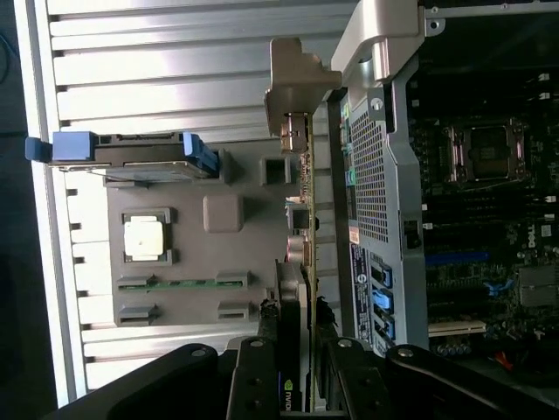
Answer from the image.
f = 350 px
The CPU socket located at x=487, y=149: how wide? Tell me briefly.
Something like 3.4in.
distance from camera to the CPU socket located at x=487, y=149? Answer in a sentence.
The camera is 15.3in from the CPU socket located at x=487, y=149.
